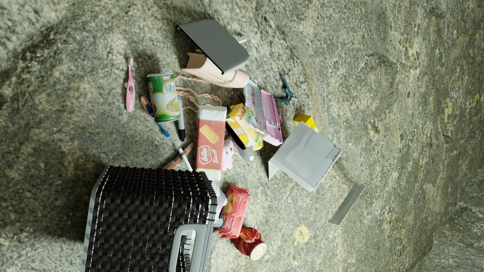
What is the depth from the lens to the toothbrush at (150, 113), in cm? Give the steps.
Edge pixels: (141, 96), (167, 137)
Real size across the line of sight ~ 12.8 cm
Size in the image = sqrt((167 - 141)**2 + (137 - 96)**2) = 49 px
Focal length ~ 350 px
Distance from the camera = focal length * real size / size in the image = 350 * 12.8 / 49 = 91.4 cm
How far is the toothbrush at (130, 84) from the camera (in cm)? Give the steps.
Edge pixels: (130, 56), (130, 111)
Real size across the line of sight ~ 13.5 cm
Size in the image = 111 - 56 = 55 px
Distance from the camera = focal length * real size / size in the image = 350 * 13.5 / 55 = 85.9 cm
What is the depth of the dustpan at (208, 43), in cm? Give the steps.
Edge pixels: (194, 21), (241, 68)
Real size across the line of sight ~ 17.8 cm
Size in the image = sqrt((241 - 194)**2 + (68 - 21)**2) = 66 px
Distance from the camera = focal length * real size / size in the image = 350 * 17.8 / 66 = 94.4 cm
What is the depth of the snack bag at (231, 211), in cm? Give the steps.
Edge pixels: (240, 187), (226, 238)
Real size across the line of sight ~ 16.9 cm
Size in the image = sqrt((240 - 226)**2 + (238 - 187)**2) = 53 px
Distance from the camera = focal length * real size / size in the image = 350 * 16.9 / 53 = 111.6 cm
